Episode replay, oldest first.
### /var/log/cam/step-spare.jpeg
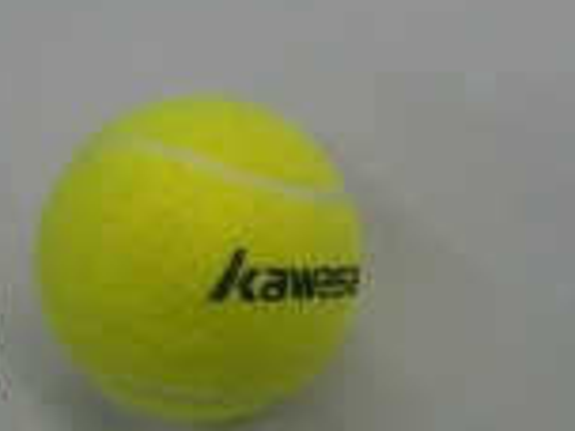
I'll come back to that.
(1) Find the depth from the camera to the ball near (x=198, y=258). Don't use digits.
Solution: six inches
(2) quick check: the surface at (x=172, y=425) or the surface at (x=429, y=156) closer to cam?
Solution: the surface at (x=172, y=425)
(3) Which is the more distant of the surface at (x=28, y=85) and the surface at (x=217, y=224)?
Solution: the surface at (x=28, y=85)
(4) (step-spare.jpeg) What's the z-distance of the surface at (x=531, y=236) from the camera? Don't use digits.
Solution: eight inches
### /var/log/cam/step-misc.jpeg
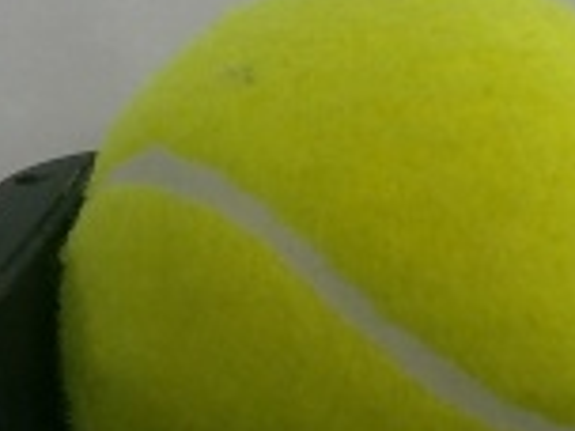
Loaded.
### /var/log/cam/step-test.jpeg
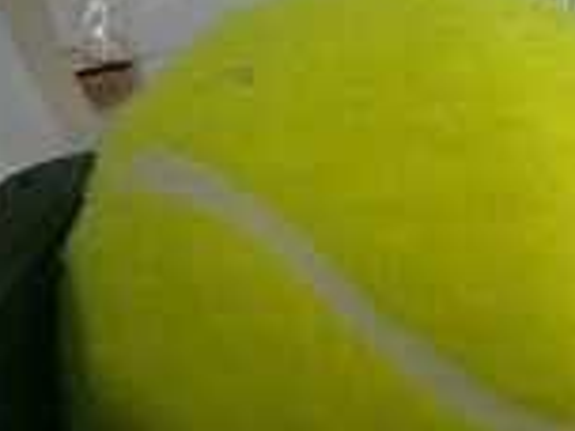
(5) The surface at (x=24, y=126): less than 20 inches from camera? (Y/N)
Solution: Y
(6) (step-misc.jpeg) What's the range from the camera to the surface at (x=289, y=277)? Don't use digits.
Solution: three inches
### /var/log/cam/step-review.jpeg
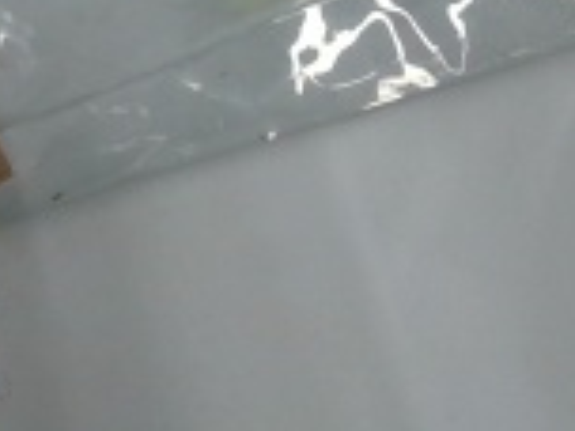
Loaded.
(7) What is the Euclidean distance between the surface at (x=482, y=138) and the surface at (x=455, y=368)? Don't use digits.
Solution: three inches
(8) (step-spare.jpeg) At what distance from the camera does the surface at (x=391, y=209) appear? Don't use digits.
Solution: nine inches
